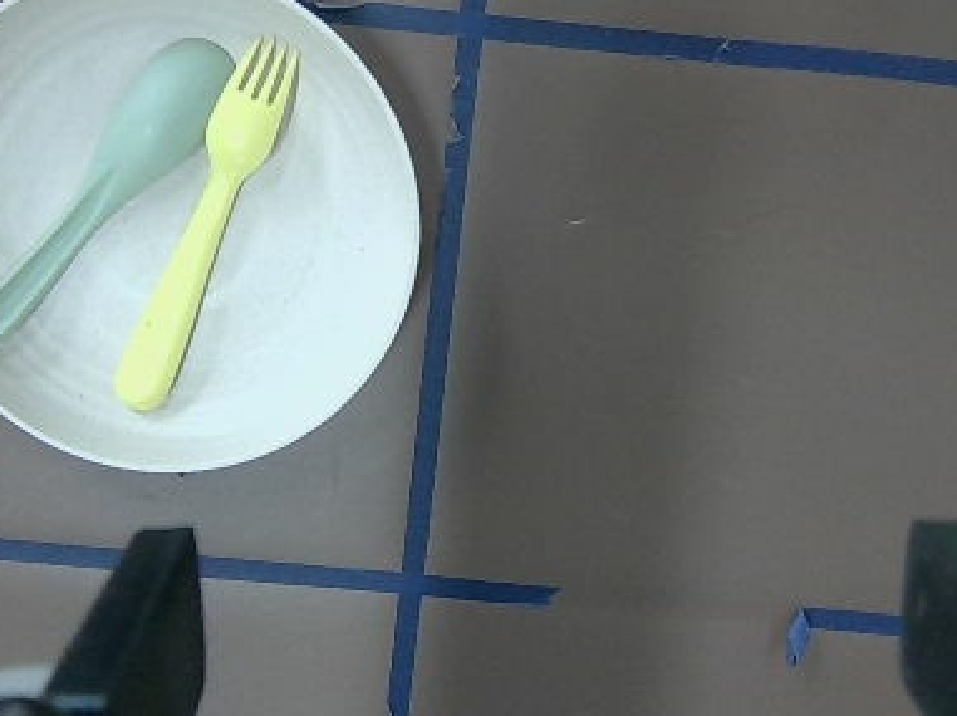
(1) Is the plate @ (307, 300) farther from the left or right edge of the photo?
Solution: right
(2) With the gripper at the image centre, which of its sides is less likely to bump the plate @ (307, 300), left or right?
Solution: right
